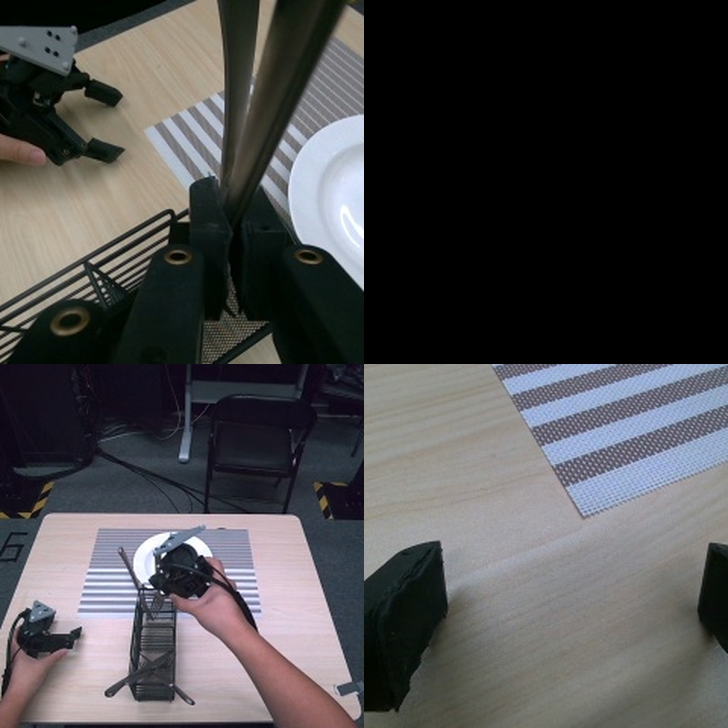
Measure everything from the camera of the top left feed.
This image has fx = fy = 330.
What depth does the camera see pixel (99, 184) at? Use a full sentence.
Measured from the camera, pixel (99, 184) is 36.0 centimeters away.

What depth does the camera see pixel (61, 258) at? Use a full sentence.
Measured from the camera, pixel (61, 258) is 32.3 centimeters away.

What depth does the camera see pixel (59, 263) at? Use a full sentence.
Measured from the camera, pixel (59, 263) is 32.1 centimeters away.

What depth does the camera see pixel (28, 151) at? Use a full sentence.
Measured from the camera, pixel (28, 151) is 31.5 centimeters away.

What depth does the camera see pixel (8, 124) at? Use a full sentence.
Measured from the camera, pixel (8, 124) is 31.6 centimeters away.

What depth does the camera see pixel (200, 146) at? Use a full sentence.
Measured from the camera, pixel (200, 146) is 37.5 centimeters away.

